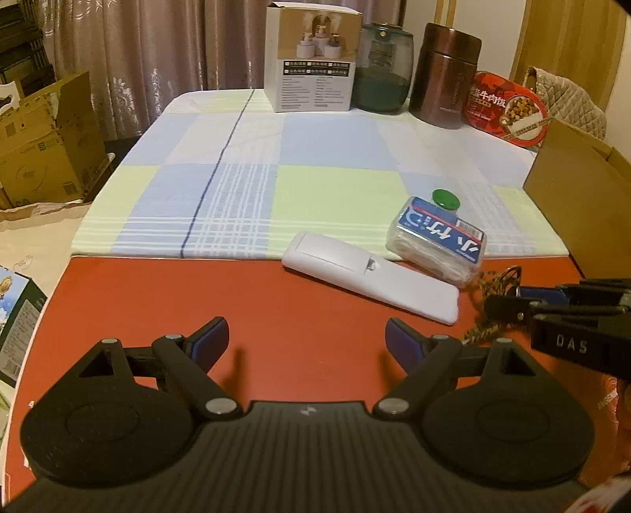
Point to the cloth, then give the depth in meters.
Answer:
(316, 158), 0.349 meters

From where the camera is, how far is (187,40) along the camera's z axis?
1.020 meters

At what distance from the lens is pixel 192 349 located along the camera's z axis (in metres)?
0.102

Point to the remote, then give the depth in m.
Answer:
(367,282), 0.214 m

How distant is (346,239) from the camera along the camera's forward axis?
0.846ft

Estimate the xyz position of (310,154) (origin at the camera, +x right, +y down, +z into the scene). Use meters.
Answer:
(0.003, -0.119, 0.354)

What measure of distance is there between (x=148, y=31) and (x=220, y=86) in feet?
1.598

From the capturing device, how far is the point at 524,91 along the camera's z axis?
41.8cm

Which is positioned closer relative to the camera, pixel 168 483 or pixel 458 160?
pixel 168 483

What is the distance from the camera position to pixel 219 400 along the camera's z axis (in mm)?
62

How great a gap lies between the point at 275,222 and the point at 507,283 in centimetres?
20.4

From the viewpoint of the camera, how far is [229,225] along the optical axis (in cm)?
26.1

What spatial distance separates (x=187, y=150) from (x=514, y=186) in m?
0.472

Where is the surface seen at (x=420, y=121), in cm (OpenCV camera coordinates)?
(20.8, -23.8, 48.1)

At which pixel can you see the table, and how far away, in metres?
(158, 300), 0.203 metres

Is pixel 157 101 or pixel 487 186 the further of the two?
pixel 157 101

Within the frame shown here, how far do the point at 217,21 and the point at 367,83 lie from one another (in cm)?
94.8

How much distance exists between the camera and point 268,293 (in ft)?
0.711

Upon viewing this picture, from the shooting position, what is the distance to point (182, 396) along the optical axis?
2.62 inches

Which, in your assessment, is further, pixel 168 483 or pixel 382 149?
pixel 382 149
